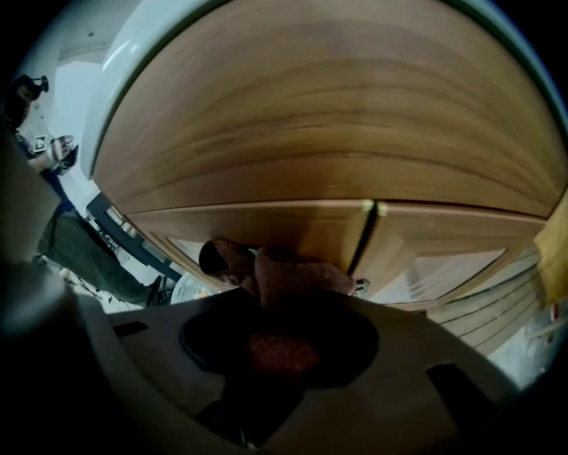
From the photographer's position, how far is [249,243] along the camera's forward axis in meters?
0.10

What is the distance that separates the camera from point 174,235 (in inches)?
4.82

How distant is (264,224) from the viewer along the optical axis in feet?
0.26

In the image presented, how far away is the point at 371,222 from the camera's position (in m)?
0.05

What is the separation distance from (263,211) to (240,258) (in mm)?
44

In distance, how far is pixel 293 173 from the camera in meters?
0.05

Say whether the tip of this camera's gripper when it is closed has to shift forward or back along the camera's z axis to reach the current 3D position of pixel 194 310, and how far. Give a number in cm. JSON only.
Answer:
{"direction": "back", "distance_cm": 5.3}

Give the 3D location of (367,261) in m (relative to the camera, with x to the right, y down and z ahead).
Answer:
(0.056, 0.025, 0.078)

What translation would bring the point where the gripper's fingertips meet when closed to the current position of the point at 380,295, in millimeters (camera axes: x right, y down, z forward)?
(124, 32, 23)

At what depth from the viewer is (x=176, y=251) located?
0.16 meters

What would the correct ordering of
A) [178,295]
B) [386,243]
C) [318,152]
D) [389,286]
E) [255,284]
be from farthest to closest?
[178,295] > [389,286] > [255,284] > [386,243] > [318,152]

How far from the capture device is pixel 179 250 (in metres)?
0.15

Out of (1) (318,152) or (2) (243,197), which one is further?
(2) (243,197)

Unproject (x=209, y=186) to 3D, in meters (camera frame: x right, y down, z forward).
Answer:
(-0.043, -0.022, 0.071)

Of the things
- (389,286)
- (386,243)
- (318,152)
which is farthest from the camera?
(389,286)

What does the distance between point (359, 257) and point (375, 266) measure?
2.0 cm

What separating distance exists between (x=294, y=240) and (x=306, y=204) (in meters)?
0.04

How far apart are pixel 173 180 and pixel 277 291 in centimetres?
10.5

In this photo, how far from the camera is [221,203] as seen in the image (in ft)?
0.26

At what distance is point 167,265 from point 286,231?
1.04m

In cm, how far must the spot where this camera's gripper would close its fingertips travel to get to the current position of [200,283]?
60.5

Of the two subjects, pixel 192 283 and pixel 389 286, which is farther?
pixel 192 283

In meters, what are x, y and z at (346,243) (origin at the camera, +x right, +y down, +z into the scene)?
(0.035, 0.011, 0.068)

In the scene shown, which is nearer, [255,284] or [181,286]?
[255,284]

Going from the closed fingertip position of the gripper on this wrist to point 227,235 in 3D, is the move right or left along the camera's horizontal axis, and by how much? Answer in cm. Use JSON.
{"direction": "left", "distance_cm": 3.6}

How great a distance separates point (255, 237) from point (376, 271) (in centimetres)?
9.4

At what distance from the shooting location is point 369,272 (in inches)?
3.47
